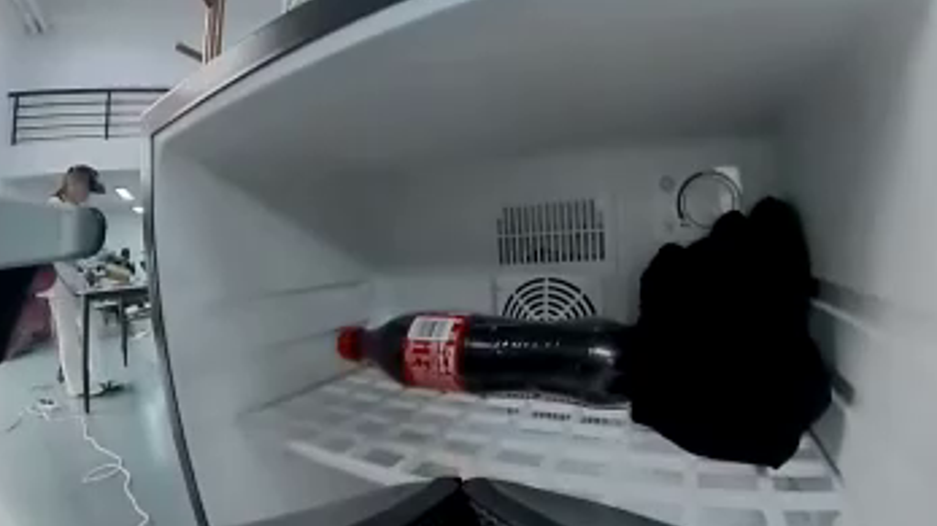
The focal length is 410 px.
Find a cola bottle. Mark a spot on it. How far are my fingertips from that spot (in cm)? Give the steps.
Where the fingertips would meet: at (447, 473), depth: about 10.7 cm
Cola bottle: at (492, 354), depth: about 27.4 cm
Ahead = object depth - fingertip depth = 27.4 - 10.7 = 16.7 cm
Right of the fingertips: about 2.1 cm
Down from the fingertips: about -0.3 cm
Total distance = sqrt(ahead^2 + right^2 + down^2) = sqrt(16.7^2 + 2.1^2 + (-0.3)^2) = 16.8 cm
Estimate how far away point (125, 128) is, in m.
4.530
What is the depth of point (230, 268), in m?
0.259
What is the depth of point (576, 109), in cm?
20.5
